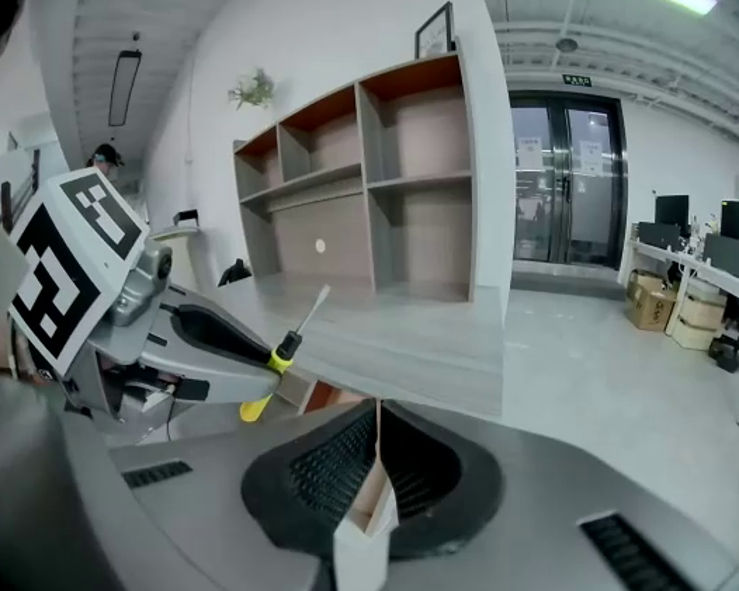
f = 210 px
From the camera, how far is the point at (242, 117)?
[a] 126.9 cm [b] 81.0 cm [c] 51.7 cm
b
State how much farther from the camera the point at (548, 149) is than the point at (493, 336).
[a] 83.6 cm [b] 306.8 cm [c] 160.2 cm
c
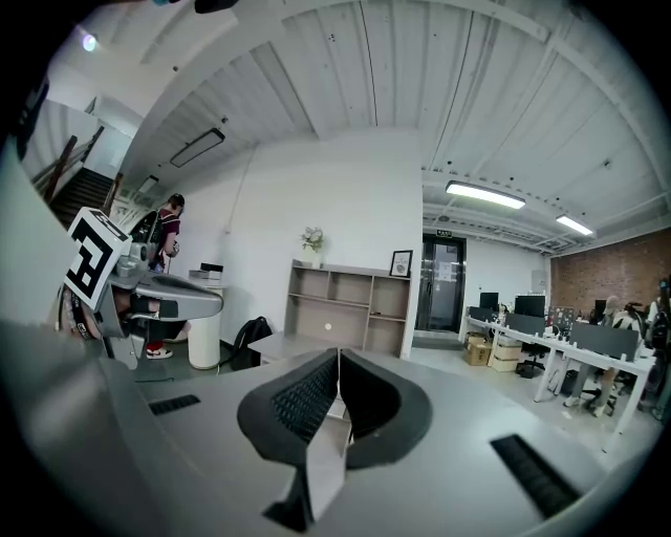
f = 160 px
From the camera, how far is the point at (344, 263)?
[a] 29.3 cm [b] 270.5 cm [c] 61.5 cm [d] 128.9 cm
d
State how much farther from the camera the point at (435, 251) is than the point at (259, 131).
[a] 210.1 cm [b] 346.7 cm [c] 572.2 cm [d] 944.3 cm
a
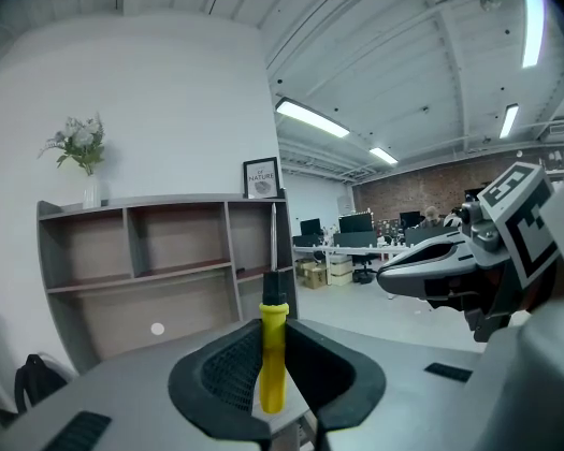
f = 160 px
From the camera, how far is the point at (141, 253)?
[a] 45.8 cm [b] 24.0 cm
a
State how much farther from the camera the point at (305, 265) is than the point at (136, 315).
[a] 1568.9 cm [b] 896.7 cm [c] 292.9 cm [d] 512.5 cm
c
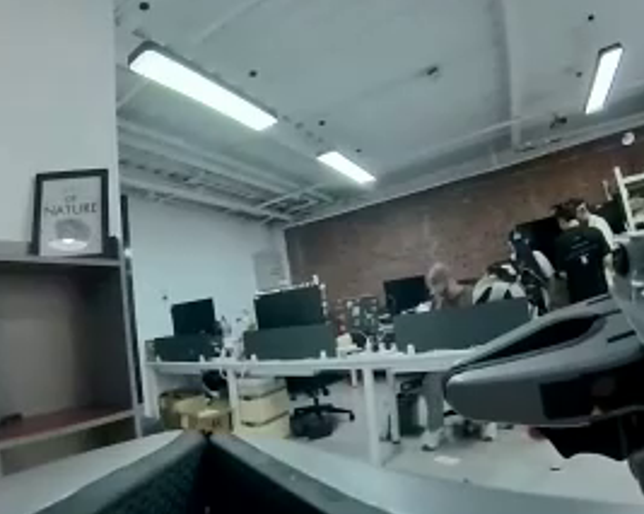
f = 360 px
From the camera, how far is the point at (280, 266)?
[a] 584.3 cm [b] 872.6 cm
a
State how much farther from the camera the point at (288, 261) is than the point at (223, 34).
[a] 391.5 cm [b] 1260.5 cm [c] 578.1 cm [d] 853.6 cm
a
